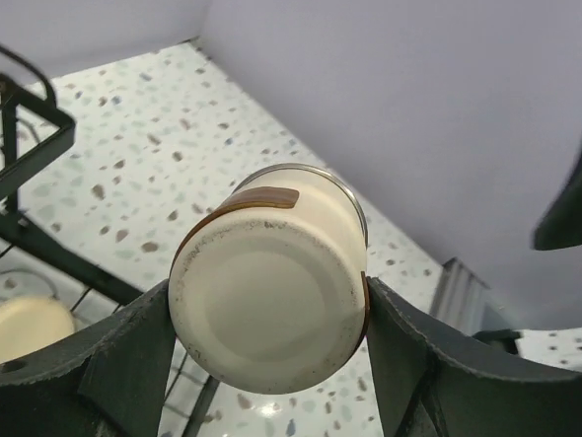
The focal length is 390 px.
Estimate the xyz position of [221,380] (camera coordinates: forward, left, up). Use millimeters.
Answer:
(131, 24, -55)

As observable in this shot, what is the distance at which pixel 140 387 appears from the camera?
104 mm

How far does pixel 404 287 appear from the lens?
69.1 cm

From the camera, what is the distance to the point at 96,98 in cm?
59.9

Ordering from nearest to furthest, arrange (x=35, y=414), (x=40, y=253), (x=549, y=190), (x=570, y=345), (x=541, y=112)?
(x=35, y=414) → (x=40, y=253) → (x=570, y=345) → (x=541, y=112) → (x=549, y=190)

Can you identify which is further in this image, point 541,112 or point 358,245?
point 541,112

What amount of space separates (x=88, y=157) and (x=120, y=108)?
0.398 ft

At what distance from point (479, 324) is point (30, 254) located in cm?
73.2

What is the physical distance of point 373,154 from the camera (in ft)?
2.573

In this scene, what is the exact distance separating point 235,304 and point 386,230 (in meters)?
0.674

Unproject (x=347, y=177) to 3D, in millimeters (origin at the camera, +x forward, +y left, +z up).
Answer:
(842, -124, 91)

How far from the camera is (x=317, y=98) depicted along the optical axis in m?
0.788

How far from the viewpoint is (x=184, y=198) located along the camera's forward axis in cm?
57.2

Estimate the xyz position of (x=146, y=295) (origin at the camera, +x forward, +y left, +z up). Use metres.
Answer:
(0.122, 0.046, -0.024)

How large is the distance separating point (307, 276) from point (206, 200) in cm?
49.2

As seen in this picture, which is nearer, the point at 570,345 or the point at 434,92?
the point at 570,345

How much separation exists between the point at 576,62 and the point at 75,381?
2.316 feet

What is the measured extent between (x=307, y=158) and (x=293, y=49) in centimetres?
21.6

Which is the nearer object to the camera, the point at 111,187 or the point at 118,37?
the point at 111,187

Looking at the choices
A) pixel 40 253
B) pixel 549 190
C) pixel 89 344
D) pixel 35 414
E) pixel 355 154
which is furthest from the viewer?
pixel 355 154

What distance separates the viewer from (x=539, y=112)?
0.602 m

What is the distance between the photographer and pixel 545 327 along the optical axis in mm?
774

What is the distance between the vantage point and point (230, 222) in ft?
0.379
